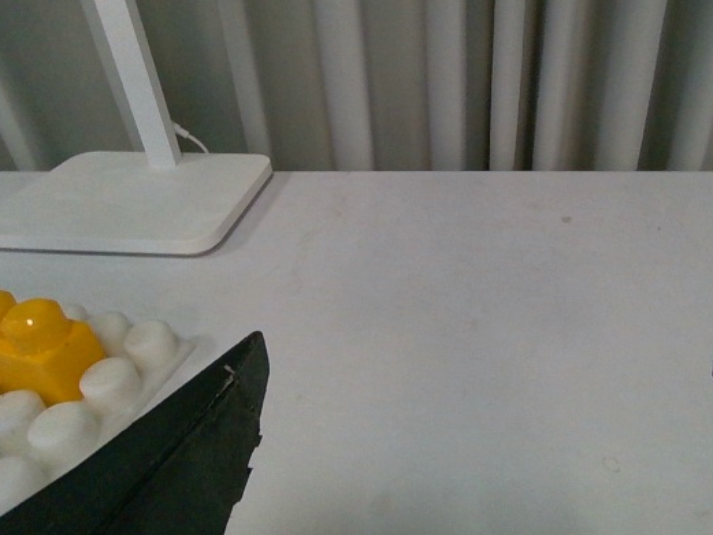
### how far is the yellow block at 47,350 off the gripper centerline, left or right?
left 21 centimeters

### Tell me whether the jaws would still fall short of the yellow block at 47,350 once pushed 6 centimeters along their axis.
yes

